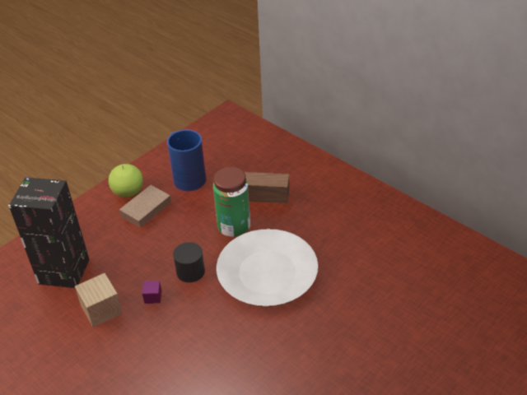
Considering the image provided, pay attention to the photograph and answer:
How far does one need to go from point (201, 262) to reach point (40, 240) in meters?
0.28

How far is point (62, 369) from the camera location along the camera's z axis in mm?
1214

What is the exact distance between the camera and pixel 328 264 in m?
1.36

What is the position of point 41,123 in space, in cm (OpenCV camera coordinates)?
(-93.5, -31.4, 314.1)

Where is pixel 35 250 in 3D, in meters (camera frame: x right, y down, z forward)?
(-0.391, 0.091, 1.279)

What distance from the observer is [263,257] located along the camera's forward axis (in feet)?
4.49

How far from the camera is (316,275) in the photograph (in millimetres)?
1340

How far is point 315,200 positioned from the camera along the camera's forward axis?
4.860ft

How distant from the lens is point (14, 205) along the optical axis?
120.9 centimetres

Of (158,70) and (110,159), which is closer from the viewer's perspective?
(110,159)

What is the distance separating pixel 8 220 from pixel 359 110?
1.59m

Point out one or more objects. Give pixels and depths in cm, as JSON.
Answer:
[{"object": "box", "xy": [145, 206], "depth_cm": 145.6}, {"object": "plate", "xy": [267, 267], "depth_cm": 135.1}]

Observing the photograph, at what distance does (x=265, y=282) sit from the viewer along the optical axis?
1326mm

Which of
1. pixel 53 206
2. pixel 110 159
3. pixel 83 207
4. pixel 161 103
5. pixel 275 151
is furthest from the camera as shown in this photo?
pixel 161 103

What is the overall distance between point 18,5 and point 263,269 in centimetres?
306.1

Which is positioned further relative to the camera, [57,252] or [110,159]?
[110,159]

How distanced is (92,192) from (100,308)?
0.34 m

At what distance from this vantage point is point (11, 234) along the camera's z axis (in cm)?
266.8
